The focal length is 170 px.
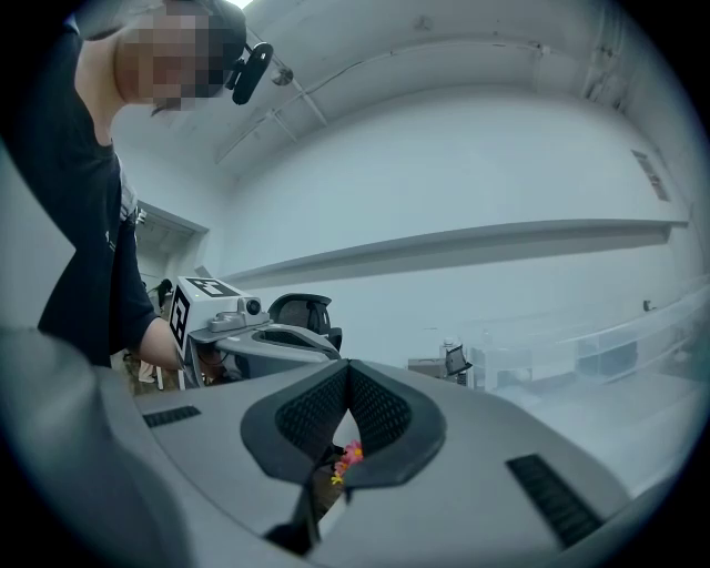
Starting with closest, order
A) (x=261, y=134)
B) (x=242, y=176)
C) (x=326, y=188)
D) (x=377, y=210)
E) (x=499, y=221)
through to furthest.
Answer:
(x=499, y=221)
(x=377, y=210)
(x=326, y=188)
(x=261, y=134)
(x=242, y=176)

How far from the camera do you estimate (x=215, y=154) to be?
173.7 cm

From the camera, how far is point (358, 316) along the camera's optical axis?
1.090 meters

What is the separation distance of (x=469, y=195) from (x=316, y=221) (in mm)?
1023

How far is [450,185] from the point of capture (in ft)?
2.719

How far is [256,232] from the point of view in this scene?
155.4cm

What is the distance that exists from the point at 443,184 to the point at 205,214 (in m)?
2.683

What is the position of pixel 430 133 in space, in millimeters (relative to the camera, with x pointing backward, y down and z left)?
(-941, -1068, -576)

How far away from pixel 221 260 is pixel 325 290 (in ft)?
5.390

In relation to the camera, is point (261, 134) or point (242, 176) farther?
point (242, 176)

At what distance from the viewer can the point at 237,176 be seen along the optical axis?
6.938 feet

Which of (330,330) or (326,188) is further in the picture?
(326,188)

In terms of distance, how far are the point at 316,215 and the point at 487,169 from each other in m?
1.200

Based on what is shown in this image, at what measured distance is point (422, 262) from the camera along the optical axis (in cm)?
97.5

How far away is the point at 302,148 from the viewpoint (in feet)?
5.105

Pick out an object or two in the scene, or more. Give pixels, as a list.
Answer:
- flowers (348,455)

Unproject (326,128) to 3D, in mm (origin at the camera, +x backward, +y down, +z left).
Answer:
(-1468, -1654, 285)

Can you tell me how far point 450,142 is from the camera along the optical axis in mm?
866
